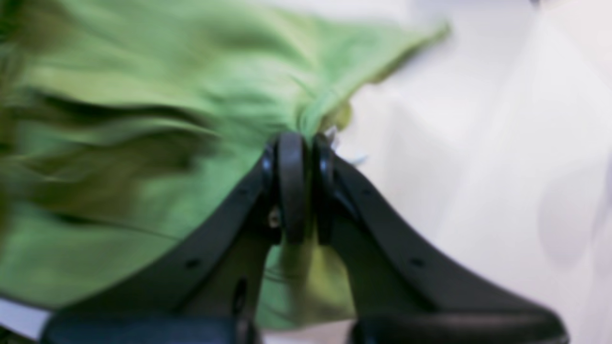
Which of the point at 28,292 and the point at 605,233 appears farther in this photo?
the point at 605,233

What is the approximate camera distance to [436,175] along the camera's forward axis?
0.229m

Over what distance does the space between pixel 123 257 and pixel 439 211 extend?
0.758 ft

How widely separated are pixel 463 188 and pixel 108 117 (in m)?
0.270

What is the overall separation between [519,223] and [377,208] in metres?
0.263

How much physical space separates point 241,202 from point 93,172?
10.8 cm

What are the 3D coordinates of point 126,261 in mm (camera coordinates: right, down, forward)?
(-95, 47, 137)

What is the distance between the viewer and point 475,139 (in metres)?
0.244

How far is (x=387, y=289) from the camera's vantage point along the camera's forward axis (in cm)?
6.1

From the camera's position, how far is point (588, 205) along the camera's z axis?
0.288m

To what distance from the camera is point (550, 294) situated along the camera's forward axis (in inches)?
10.34

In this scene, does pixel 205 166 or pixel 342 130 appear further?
pixel 342 130

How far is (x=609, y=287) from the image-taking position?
0.291 meters

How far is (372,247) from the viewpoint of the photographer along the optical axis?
0.220 feet

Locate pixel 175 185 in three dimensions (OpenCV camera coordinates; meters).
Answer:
(-0.074, 0.008, 0.148)

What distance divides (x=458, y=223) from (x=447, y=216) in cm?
1.4

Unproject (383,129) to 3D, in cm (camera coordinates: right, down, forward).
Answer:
(6.3, -3.5, 21.5)

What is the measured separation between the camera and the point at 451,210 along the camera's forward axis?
0.761ft

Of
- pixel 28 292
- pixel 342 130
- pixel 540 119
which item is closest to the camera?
pixel 28 292

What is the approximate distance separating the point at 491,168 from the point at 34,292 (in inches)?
13.34

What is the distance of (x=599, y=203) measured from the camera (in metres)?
0.293

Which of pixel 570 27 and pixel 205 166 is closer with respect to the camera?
pixel 205 166

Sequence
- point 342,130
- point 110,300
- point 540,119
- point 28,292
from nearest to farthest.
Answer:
point 110,300, point 28,292, point 342,130, point 540,119
